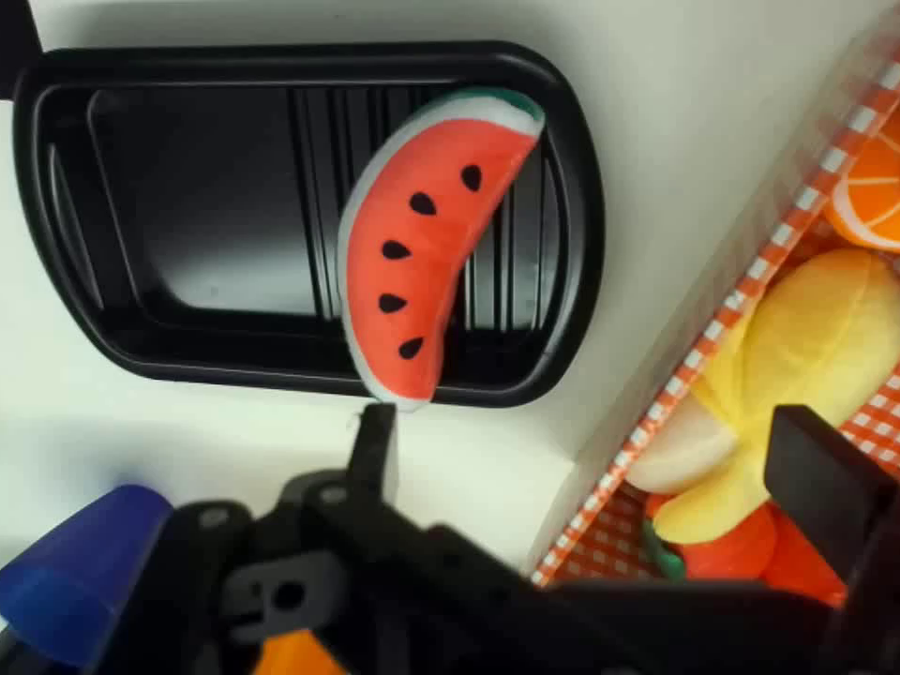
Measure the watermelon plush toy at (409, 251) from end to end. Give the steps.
True span ≈ 12.0 cm
Endpoints: (359, 372), (477, 88)
Apparent span = √((477 - 359)² + (372 - 88)²) = 308 px
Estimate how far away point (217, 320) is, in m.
0.352
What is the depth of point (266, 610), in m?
0.112
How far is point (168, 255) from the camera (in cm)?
33.9
